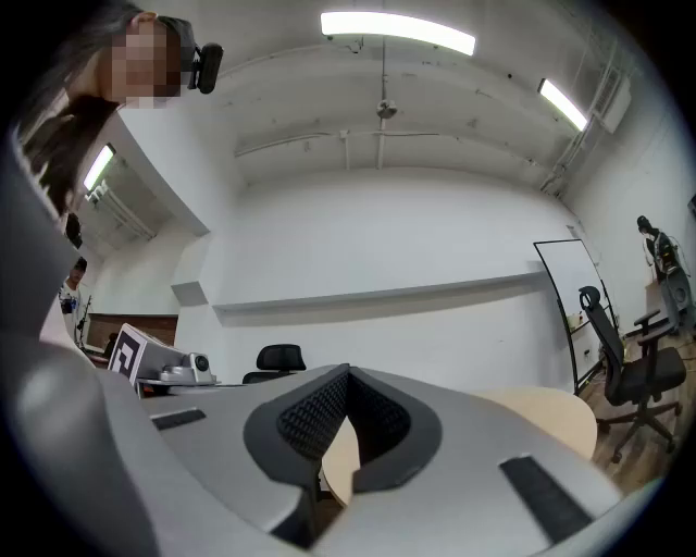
The surface at (332, 173) and the surface at (200, 323) differ in depth, and the closer of them is the surface at (200, 323).
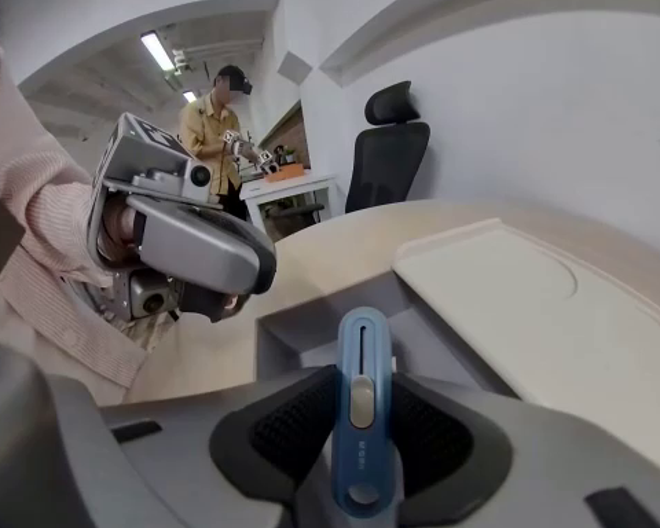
The surface at (417, 124) and the surface at (272, 321) differ in depth, and the closer of them is the surface at (272, 321).
